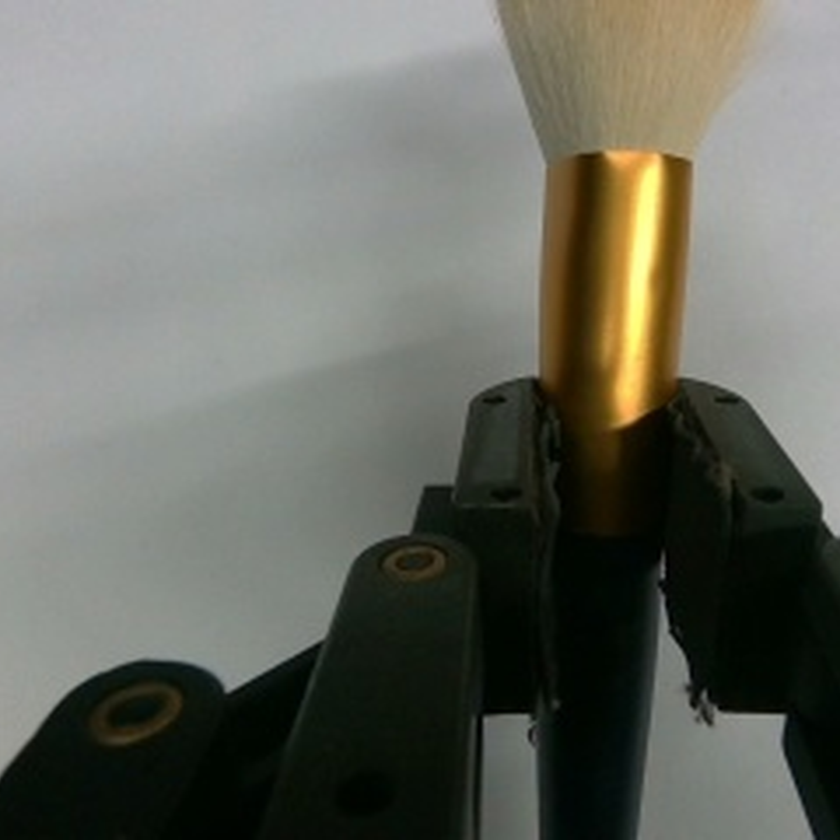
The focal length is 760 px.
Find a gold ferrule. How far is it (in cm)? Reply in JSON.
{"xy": [617, 211], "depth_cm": 7.7}
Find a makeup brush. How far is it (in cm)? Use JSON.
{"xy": [628, 61], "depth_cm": 7.2}
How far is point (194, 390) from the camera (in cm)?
15.5
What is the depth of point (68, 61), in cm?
16.5
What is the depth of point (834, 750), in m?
0.069
